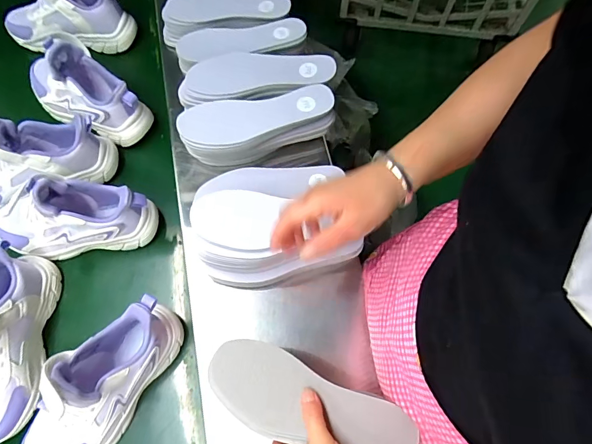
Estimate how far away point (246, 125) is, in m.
0.536
